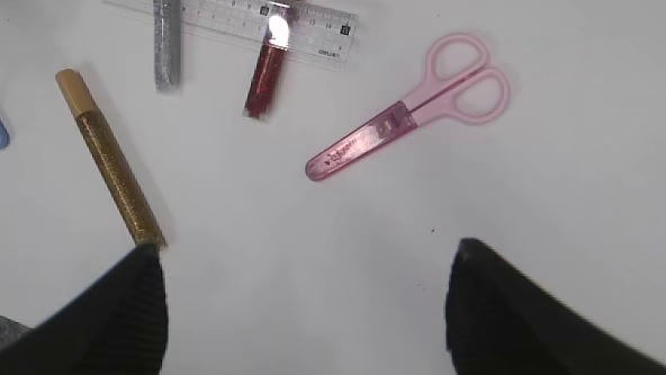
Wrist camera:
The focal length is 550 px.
right or left: which way should the pink scissors at column 432, row 100 be moved, in this photo, to come into line with the gripper? Answer: left
Horizontally in the photo, is the path from the pink scissors at column 432, row 100 to the ruler at column 320, row 33 to the right or to the left? Answer: left
In the image, does the pink scissors at column 432, row 100 appear up or down from the ruler at column 320, row 33? Answer: down
